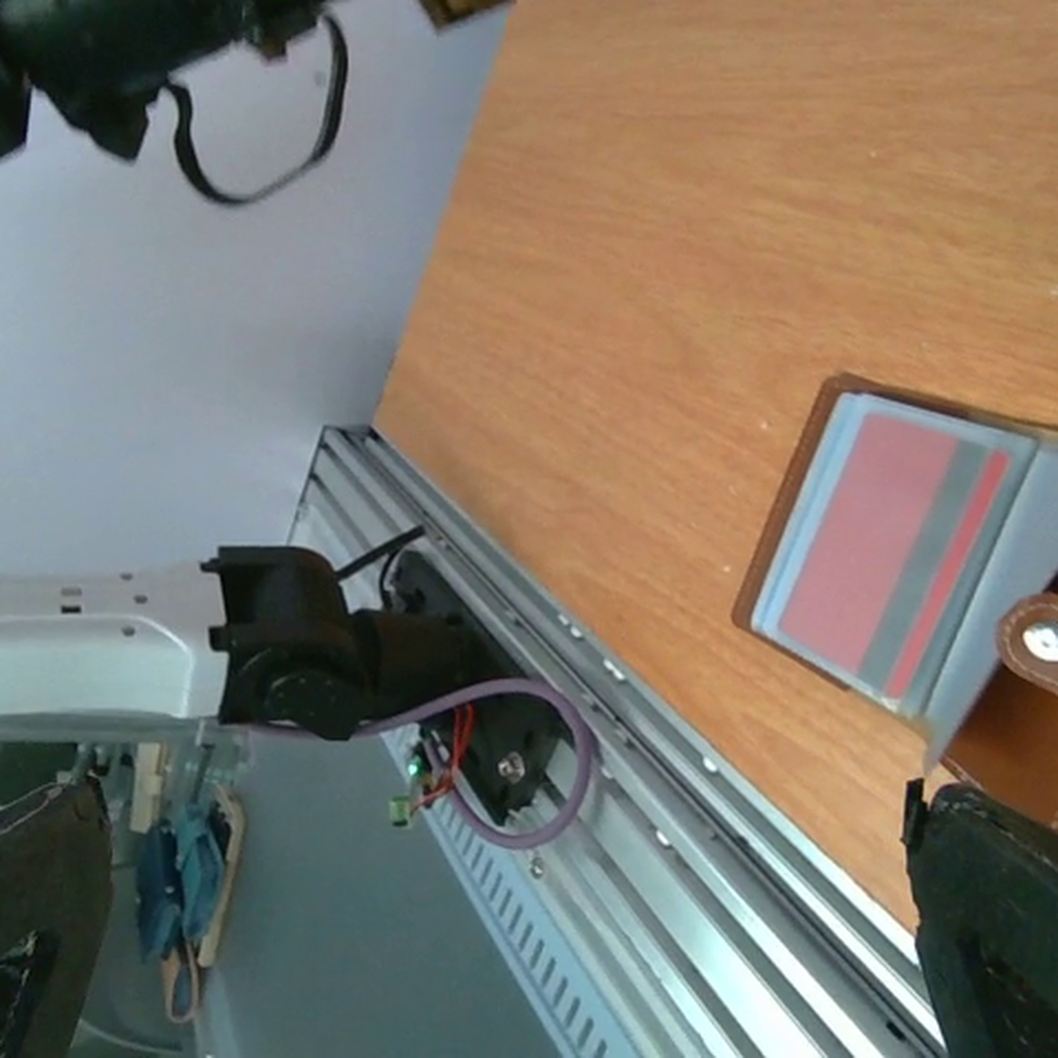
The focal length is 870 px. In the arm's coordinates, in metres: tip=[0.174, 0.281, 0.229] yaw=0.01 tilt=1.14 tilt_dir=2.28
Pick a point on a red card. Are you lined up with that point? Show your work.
Red card: at (898, 563)
Going straight down, the gripper lands: right of the image
Error right in the image: about -0.068 m
Error up in the image: about 0.081 m
Image right, in the arm's axes = (cos(yaw), sin(yaw)) = (cos(0.01), sin(0.01)) = (1.000, 0.010)
Image up, in the arm's axes = (-sin(yaw), cos(yaw)) = (-0.010, 1.000)
Move = error right * image right + error up * image up = -0.068 * (1.000, 0.010) + 0.081 * (-0.010, 1.000) = (-0.069, 0.080) m
Target = tip + move = (0.174, 0.281) + (-0.069, 0.080) = (0.105, 0.361) m
Length of the move = sqrt((-0.069)^2 + 0.080^2) = 0.106 m
Lined up (within 0.02 m)? 0.106 >= 0.02, so no
